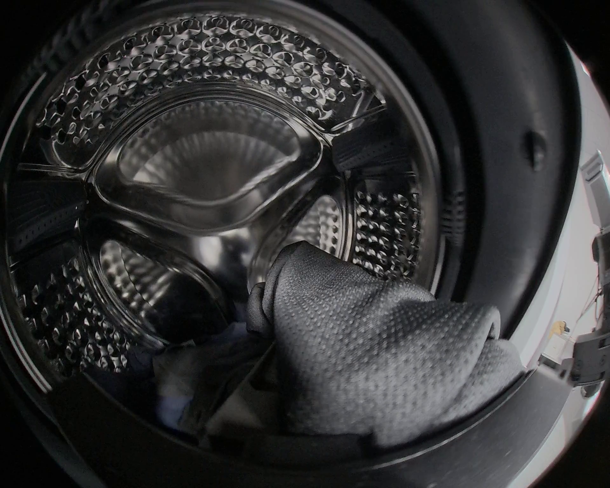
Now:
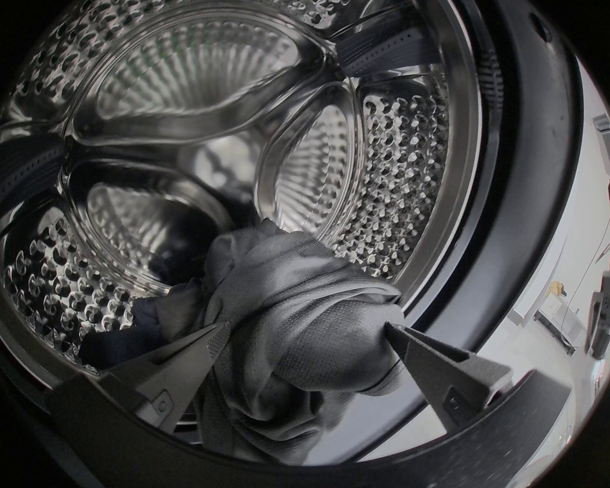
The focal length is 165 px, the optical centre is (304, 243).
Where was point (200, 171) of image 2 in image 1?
[203, 258]
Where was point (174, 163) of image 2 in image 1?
[182, 246]
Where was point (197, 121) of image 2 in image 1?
[205, 214]
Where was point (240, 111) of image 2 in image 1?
[241, 209]
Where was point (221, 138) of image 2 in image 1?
[224, 231]
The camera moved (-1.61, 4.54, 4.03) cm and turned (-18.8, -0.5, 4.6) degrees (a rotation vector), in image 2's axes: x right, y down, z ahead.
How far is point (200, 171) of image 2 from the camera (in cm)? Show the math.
Match in image 1: (203, 258)
Lens distortion: too large to triangulate
Estimated depth ~ 16.5 cm
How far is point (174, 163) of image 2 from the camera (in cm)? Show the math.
Match in image 1: (182, 246)
Lens distortion: too large to triangulate
Estimated depth ~ 14.7 cm
